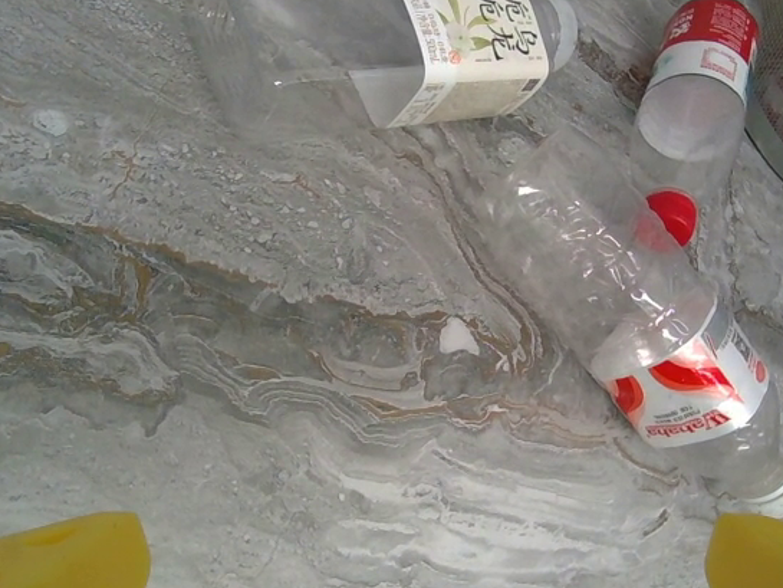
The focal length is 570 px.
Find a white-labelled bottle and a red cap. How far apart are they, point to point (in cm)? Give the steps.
White-labelled bottle: pixel (569, 235), depth ~ 24.2 cm
Red cap: pixel (674, 206), depth ~ 30.2 cm
Offset across the image ~ 7.8 cm
Depth offset = 30.2 - 24.2 = 6.0 cm
Distance = sqrt(offset across the image**2 + depth offset**2) = sqrt(7.8**2 + 6.0**2) = 9.8 cm
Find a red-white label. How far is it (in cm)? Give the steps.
Location: (713, 33)
Edges: (666, 38), (755, 53)
Apparent span = sqrt((755 - 666)**2 + (53 - 38)**2) = 90 px
Actual span ~ 5.6 cm
Depth = focal length * actual span / apparent span = 570 * 5.6 / 90 = 35.5 cm
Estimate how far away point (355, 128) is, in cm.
26.3
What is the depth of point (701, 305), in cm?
25.2
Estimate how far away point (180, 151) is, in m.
0.219
